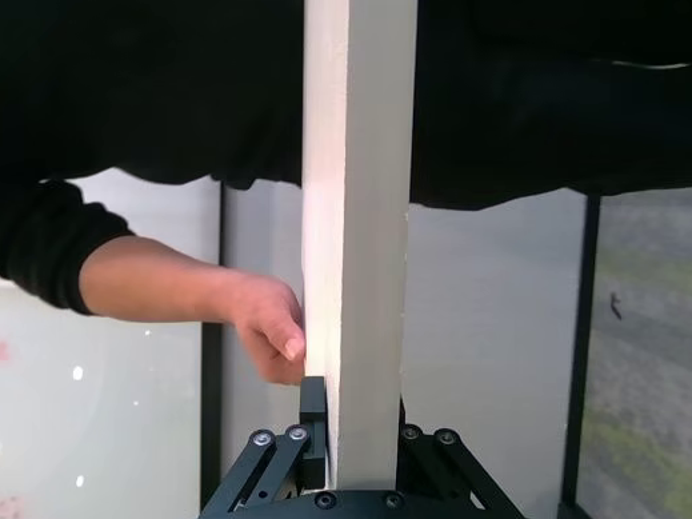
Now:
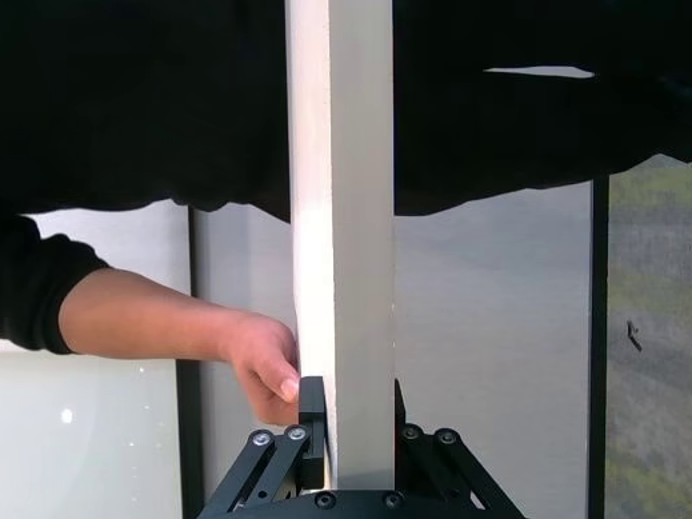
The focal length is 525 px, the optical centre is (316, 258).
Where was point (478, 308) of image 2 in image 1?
[476, 275]
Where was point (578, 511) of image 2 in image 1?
[555, 464]
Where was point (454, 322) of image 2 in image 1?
[454, 286]
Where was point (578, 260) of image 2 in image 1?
[570, 237]
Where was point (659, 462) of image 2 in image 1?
[628, 418]
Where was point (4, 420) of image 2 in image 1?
[47, 351]
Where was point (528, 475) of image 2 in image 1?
[513, 429]
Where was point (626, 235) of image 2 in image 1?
[615, 215]
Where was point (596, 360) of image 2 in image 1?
[581, 329]
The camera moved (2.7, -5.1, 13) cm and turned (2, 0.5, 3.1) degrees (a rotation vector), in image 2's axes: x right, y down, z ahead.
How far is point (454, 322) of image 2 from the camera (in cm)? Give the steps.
In image 1: (454, 286)
Lens distortion: small
Corrected for the turn = (454, 286) rotated by (-2, -0.5, -3.1) degrees = (451, 297)
Shift in y = 297 - 322 = -25 px
Pixels from centre = 297 - 258 = 39 px
Depth = (focal length * move down - pixels from centre * move ahead) / shift = (525 * (-5.1) - 39 * 13) / (-25) = (-2677.5 - 507) / (-25) = -3184.5 / (-25) = 127.4 cm
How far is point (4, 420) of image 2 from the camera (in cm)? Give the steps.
In image 1: (47, 351)
Lens distortion: small
Corrected for the turn = (47, 351) rotated by (-2, -0.5, -3.1) degrees = (45, 385)
Shift in x = 45 - 4 = 41 px
Pixels from centre = 45 - 316 = -271 px
Depth = (focal length * move right - pixels from centre * move ahead) / shift = (525 * 2.7 - (-271) * 13) / 41 = (1417.5 - (-3523)) / 41 = 4940.5 / 41 = 120.5 cm
